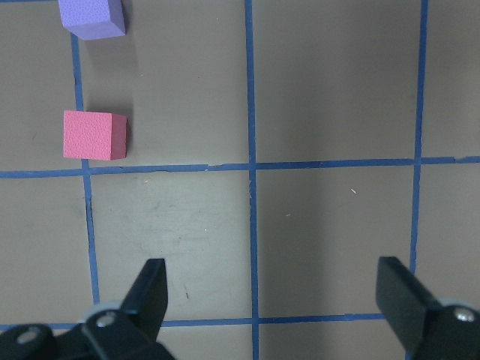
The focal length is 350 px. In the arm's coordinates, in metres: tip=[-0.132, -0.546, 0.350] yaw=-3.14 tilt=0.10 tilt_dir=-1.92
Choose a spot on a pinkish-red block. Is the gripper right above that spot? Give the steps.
Pinkish-red block: pixel (94, 135)
Where the gripper would land: (251, 178)
Offset right in the picture ≈ -0.199 m
Offset up in the picture ≈ 0.064 m
Picture right, in the arm's axes = (cos(yaw), sin(yaw)) = (cos(-3.14), sin(-3.14)) = (-1.000, -0.002)
Picture up, in the arm's axes = (-sin(yaw), cos(yaw)) = (0.002, -1.000)
Move = offset right * picture right + offset up * picture up = -0.199 * (-1.000, -0.002) + 0.064 * (0.002, -1.000) = (0.199, -0.064) m
New position = tip + move = (-0.132, -0.546) + (0.199, -0.064) = (0.067, -0.610) m
Distance to move = sqrt(0.199^2 + (-0.064)^2) = 0.209 m
Lined up (within 0.02 m)? 0.209 >= 0.02, so no
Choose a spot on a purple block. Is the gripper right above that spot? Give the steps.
Purple block: pixel (92, 19)
Where the gripper would land: (251, 178)
Offset right in the picture ≈ -0.190 m
Offset up in the picture ≈ 0.202 m
Picture right, in the arm's axes = (cos(yaw), sin(yaw)) = (cos(-3.14), sin(-3.14)) = (-1.000, -0.002)
Picture up, in the arm's axes = (-sin(yaw), cos(yaw)) = (0.002, -1.000)
Move = offset right * picture right + offset up * picture up = -0.190 * (-1.000, -0.002) + 0.202 * (0.002, -1.000) = (0.190, -0.202) m
New position = tip + move = (-0.132, -0.546) + (0.190, -0.202) = (0.058, -0.748) m
Distance to move = sqrt(0.190^2 + (-0.202)^2) = 0.277 m
Lined up (within 0.02 m)? 0.277 >= 0.02, so no
